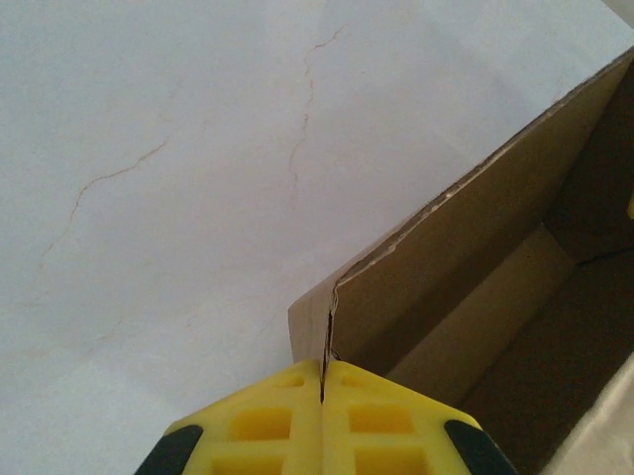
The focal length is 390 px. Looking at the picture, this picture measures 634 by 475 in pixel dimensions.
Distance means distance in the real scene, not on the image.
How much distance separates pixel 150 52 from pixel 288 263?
0.23 metres

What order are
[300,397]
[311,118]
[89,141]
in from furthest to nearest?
[311,118] → [89,141] → [300,397]

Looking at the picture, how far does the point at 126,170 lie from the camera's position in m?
0.29

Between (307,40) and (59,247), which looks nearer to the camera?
(59,247)

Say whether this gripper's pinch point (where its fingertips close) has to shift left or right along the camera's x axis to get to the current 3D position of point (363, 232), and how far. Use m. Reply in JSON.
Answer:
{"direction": "right", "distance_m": 0.035}

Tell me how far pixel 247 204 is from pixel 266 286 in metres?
0.07

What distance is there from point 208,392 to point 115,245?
120 millimetres

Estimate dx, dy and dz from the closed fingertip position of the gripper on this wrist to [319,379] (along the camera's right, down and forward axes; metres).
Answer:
(-0.001, -0.005, -0.013)

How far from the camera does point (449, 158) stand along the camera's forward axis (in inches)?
14.38

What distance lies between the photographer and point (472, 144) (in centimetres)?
37.8

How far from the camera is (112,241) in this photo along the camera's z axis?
0.27 metres

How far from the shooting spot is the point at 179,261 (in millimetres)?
275

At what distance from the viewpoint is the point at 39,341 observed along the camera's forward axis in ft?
0.78

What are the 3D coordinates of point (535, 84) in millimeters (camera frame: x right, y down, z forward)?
(248, -173, 438)

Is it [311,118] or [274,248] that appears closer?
[274,248]

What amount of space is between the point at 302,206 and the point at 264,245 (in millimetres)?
47

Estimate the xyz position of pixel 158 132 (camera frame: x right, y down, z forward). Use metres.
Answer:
(-0.129, -0.085, 0.315)

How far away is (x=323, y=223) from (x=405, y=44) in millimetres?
247

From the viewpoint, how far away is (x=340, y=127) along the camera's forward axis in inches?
13.96

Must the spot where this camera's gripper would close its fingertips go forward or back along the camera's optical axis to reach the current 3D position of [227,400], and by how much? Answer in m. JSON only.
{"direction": "back", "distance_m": 0.021}

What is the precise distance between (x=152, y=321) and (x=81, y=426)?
6.9 centimetres

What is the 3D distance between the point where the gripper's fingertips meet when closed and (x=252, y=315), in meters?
0.18

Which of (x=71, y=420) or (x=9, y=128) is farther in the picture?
(x=9, y=128)

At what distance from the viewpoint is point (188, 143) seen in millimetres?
316

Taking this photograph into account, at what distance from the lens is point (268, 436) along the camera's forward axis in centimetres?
7.2

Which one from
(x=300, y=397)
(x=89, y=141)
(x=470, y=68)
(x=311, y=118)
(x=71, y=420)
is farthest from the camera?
(x=470, y=68)

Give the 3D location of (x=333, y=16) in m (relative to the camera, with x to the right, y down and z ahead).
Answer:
(0.017, -0.239, 0.418)
